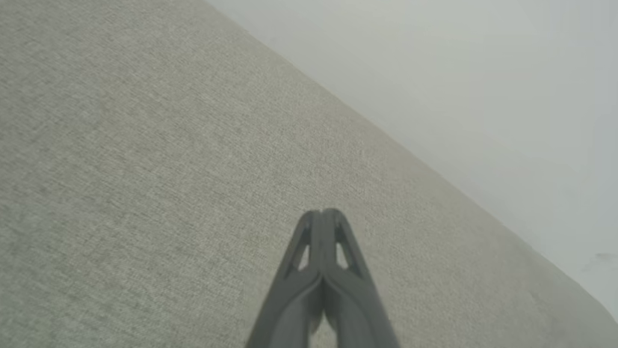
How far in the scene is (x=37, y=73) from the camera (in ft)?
0.699

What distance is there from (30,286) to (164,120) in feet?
0.409

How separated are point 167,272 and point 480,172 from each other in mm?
657

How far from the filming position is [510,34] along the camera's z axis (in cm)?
55.4

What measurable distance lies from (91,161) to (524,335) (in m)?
0.384

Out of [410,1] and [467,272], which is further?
[410,1]

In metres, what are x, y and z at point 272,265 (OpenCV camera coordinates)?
(-0.022, 0.055, 0.217)

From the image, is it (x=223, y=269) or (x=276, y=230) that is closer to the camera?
(x=223, y=269)

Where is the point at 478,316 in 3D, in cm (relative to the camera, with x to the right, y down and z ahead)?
(14.9, 12.5, 30.0)

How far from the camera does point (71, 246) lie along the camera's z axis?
0.166 metres

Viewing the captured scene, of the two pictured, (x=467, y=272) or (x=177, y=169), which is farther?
(x=467, y=272)

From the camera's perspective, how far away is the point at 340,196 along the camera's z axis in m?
0.298

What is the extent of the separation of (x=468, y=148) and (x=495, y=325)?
0.433 meters

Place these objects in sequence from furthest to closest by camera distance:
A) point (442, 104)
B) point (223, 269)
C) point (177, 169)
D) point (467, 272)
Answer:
point (442, 104) > point (467, 272) > point (177, 169) > point (223, 269)

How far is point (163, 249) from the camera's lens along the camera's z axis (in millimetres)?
188

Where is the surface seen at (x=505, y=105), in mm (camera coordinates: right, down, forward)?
(345, -122, 614)

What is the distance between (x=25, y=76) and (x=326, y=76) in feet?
1.617

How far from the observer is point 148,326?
16.3 cm

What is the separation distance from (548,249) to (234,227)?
0.814 meters

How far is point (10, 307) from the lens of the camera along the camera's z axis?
0.142 meters

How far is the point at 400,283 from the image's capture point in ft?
0.884

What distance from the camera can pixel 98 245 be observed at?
0.566 feet

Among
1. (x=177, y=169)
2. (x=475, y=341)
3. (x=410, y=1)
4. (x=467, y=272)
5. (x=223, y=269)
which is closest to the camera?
(x=223, y=269)
